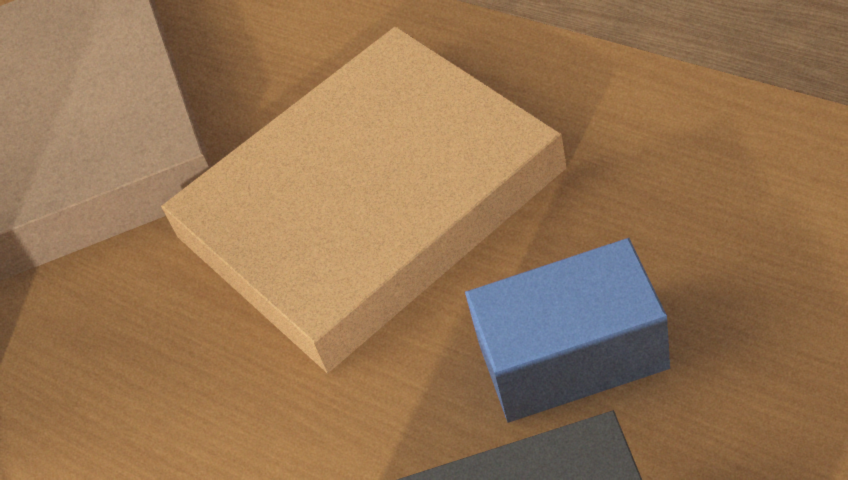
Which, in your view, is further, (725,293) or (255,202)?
(255,202)

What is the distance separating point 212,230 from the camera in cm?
69.1

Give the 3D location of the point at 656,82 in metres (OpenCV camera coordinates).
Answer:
(0.130, -0.088, 0.738)

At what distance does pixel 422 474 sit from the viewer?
532 mm

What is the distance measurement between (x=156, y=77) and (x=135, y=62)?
2.1 cm

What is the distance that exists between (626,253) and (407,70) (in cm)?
19.2

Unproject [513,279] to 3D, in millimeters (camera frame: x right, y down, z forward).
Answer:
(42, 18, 614)

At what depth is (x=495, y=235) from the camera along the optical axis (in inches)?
27.27

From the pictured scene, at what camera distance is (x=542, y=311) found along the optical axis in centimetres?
60.0

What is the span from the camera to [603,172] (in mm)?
705

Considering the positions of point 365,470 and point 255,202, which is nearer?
point 365,470

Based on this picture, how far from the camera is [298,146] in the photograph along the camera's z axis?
71.7cm

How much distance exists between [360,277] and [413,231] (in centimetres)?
3.7

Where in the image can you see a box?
(364, 193)

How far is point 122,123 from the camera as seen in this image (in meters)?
0.745

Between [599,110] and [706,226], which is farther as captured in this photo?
[599,110]

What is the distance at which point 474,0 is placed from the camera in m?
2.020

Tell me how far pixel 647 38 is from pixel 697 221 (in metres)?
1.275
